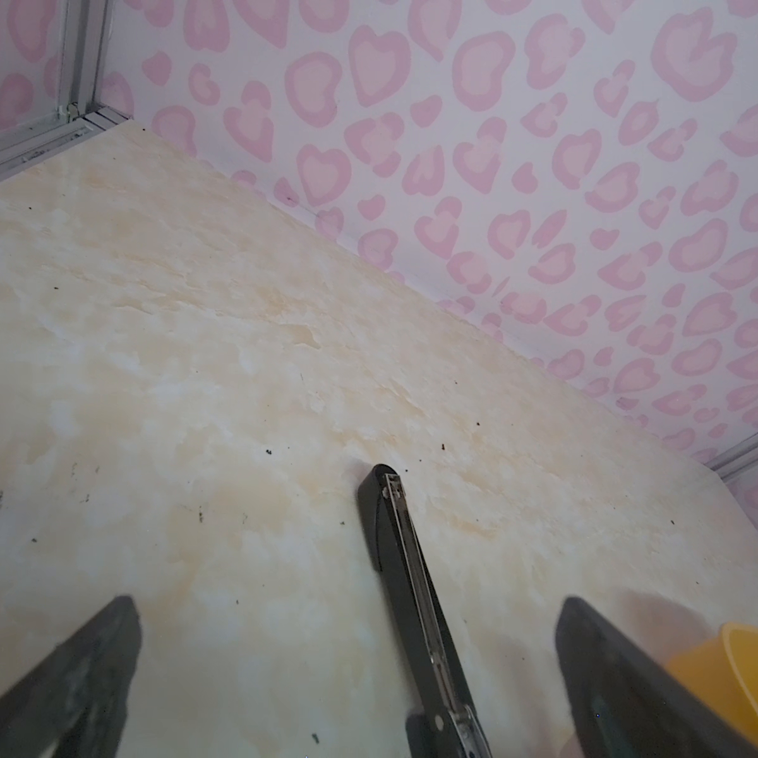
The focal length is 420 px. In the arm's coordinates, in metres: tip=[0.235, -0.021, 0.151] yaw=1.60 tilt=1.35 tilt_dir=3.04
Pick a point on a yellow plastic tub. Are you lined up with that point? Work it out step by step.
Yellow plastic tub: pixel (723, 667)
Going straight down, the gripper lands at: (163, 755)
Gap right in the picture ≈ 0.374 m
Gap up in the picture ≈ 0.064 m
Picture right, in the arm's axes = (cos(yaw), sin(yaw)) = (cos(1.60), sin(1.60)) = (-0.029, 1.000)
Picture up, in the arm's axes = (-sin(yaw), cos(yaw)) = (-1.000, -0.029)
Move = gap right · picture right + gap up · picture up = 0.374 · (-0.029, 1.000) + 0.064 · (-1.000, -0.029) = (-0.075, 0.372) m
New position = tip + move = (0.235, -0.021) + (-0.075, 0.372) = (0.160, 0.351) m
Distance to move = √((-0.075)² + 0.372²) = 0.379 m
Lined up (within 0.02 m)? 0.379 ≥ 0.02, so no
